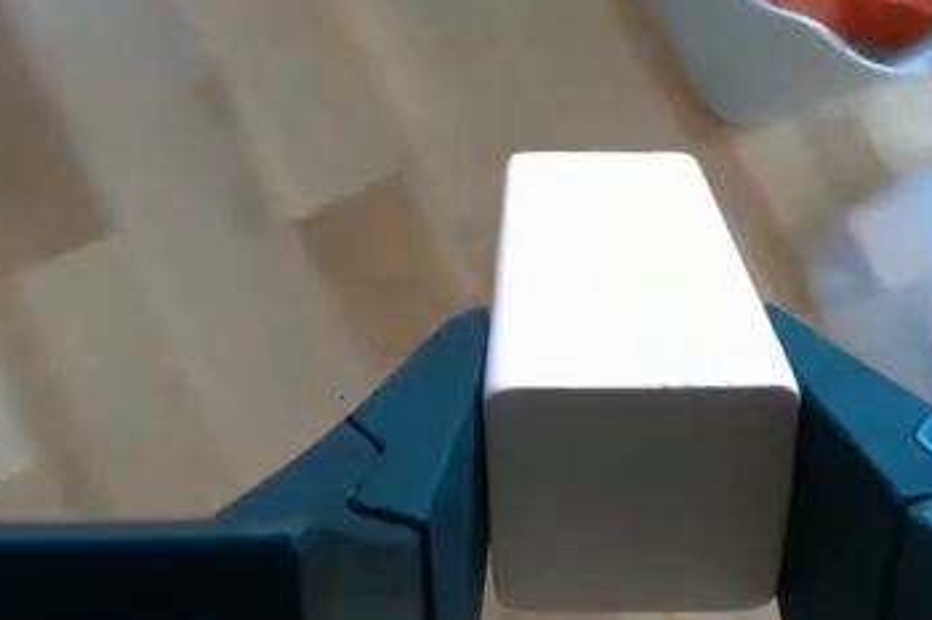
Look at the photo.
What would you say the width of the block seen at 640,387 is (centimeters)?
2.9 centimeters
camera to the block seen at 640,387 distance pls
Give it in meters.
0.079 meters
